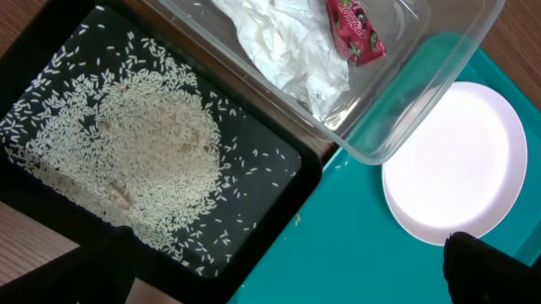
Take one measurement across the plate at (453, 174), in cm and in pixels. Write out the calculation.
Actual span ≈ 18.5 cm
Edge pixels: (408, 231), (513, 110)
Apparent span = √((513 − 408)² + (231 − 110)²) = 160 px
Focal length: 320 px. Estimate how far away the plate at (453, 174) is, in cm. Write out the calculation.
Depth = focal length × actual span / apparent span = 320 × 18.5 / 160 = 37.0 cm
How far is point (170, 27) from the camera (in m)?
0.302
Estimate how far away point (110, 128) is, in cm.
30.0
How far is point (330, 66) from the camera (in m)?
0.311
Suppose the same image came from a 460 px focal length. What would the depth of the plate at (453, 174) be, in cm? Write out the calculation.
Depth = focal length × actual span / apparent span = 460 × 18.5 / 160 = 53.2 cm
